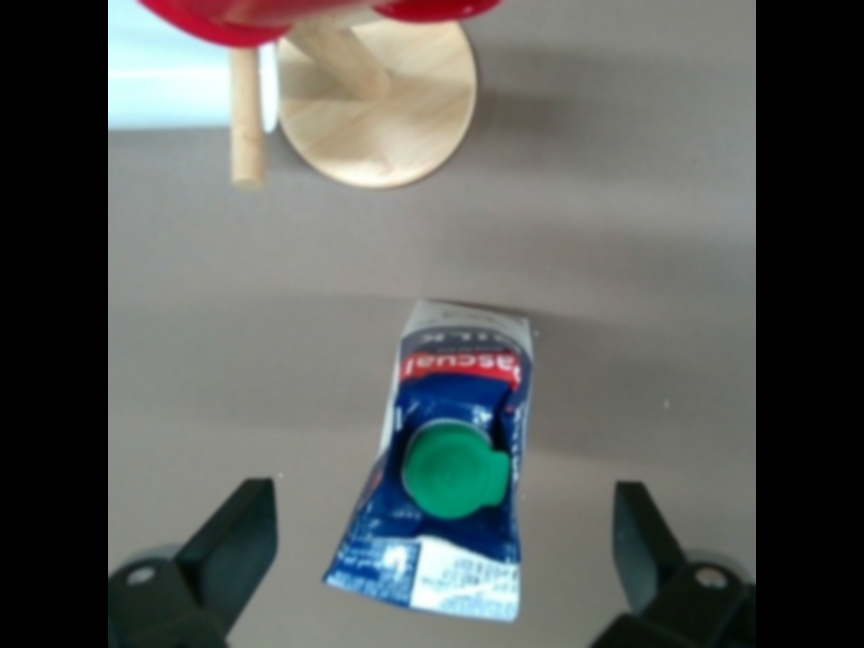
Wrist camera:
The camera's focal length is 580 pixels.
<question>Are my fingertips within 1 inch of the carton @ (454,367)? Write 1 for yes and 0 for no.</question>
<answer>0</answer>
